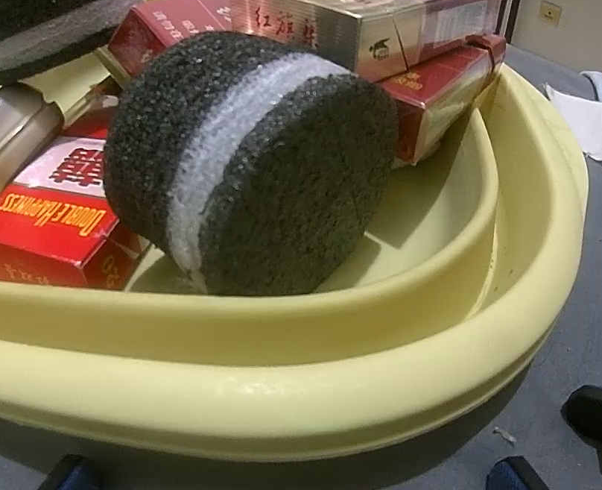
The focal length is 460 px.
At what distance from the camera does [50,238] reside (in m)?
0.108

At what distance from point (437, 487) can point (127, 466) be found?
81 mm

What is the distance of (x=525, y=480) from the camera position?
8.5 cm

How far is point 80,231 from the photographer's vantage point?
10.9 centimetres

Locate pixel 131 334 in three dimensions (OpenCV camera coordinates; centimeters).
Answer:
(-3.3, 1.7, 8.4)

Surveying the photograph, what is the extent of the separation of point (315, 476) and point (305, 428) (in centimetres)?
4.6

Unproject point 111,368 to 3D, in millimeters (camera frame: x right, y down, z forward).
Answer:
(-32, 20, 70)

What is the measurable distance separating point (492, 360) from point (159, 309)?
0.062 meters

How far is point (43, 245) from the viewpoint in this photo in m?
0.106

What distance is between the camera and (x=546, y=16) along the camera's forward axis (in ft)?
5.044

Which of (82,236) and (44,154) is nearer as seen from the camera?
(82,236)

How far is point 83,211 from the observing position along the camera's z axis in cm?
11.4

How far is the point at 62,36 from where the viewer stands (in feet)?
0.390

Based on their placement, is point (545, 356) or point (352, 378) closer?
point (352, 378)

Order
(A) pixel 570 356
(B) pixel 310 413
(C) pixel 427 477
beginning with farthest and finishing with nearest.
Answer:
(A) pixel 570 356 → (C) pixel 427 477 → (B) pixel 310 413

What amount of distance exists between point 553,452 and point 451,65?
0.118 m

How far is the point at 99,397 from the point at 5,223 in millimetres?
76

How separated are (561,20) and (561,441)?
201.1 cm

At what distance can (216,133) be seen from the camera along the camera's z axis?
0.080 metres

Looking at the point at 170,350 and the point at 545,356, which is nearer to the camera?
the point at 170,350

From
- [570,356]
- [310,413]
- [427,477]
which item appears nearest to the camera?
[310,413]

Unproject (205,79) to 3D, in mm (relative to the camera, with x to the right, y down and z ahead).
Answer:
(-18, -33, 84)

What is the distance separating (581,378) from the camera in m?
0.121
